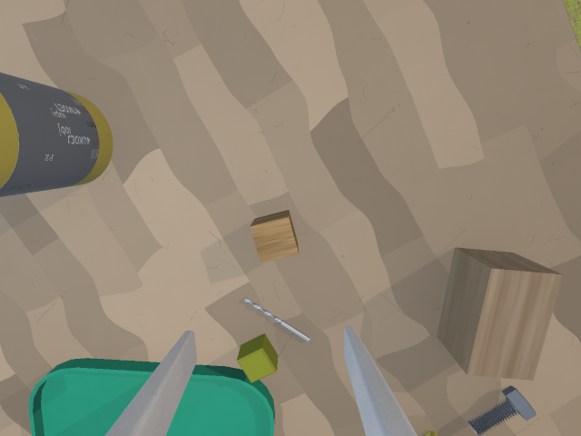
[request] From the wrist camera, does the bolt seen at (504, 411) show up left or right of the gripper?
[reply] right
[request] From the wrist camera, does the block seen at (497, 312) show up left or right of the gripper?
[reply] right
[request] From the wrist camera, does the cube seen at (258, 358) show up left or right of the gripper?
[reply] left
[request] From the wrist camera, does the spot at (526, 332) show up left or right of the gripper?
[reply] right
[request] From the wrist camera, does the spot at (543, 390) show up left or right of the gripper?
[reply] right
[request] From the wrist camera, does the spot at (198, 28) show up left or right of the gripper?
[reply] left
